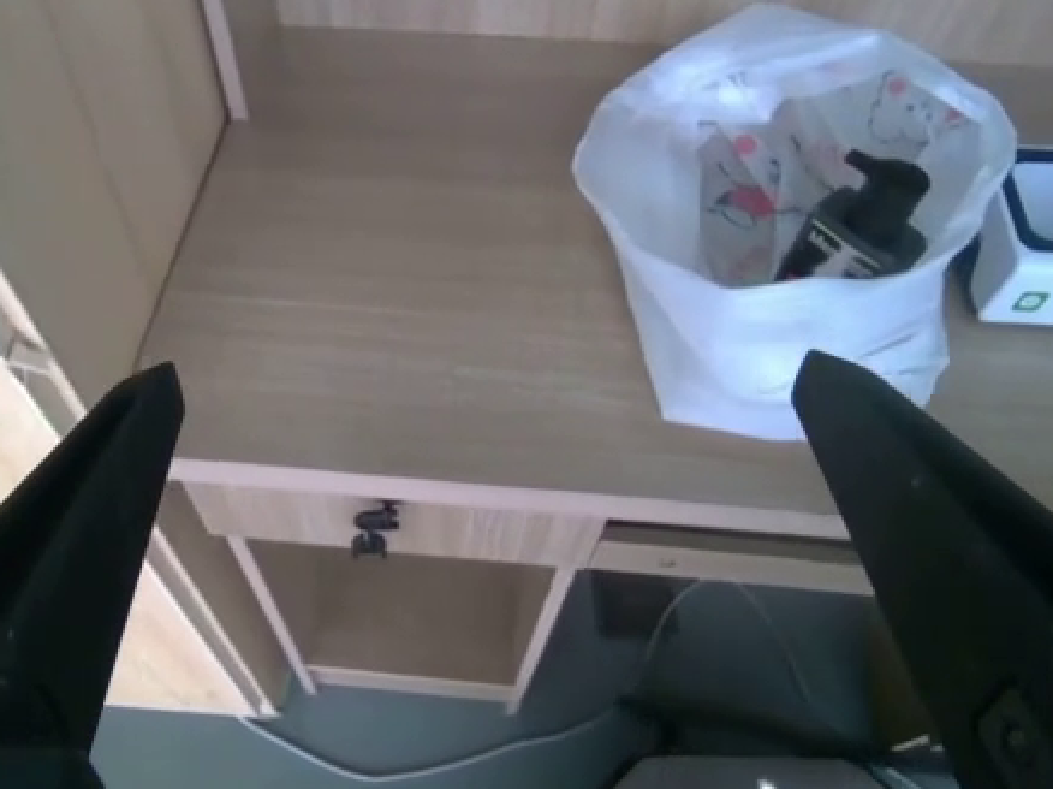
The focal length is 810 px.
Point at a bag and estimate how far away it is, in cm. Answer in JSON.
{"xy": [708, 164], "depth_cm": 61.3}
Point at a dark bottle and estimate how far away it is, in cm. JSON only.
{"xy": [857, 236], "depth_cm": 44.9}
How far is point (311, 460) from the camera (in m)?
0.48
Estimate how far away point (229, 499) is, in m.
0.54
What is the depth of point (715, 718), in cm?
105.4
